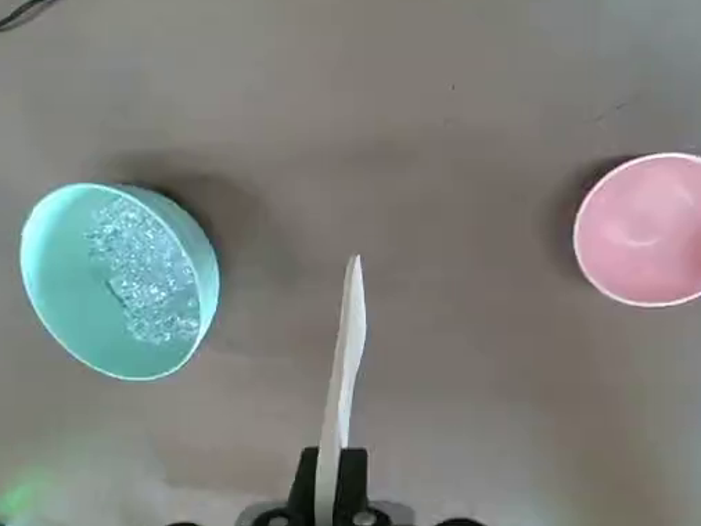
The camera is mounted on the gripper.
Judging from the image, how far is the spot at pixel (x=36, y=269) from the large bowl seen at (x=122, y=280), in inches? Round it.
3 inches

How much distance separates the camera from the large bowl seen at (x=122, y=280), in inches? Round it.
23 inches

How far from the spot at pixel (x=189, y=75) is the spot at pixel (x=223, y=176), in inches? Round it.
4 inches

From where this photo was taken, how far away is the spot at pixel (x=592, y=371), in inches? Round it.
20 inches

Report the depth value at the spot at pixel (x=189, y=75). [inches] Round it.
21 inches

Along the viewing direction, how far away is the spot at pixel (x=223, y=176), in inches? Round it.
22 inches

Can you measure the spot at pixel (x=388, y=296) to the spot at pixel (x=87, y=26), in inches? Round it.
16 inches

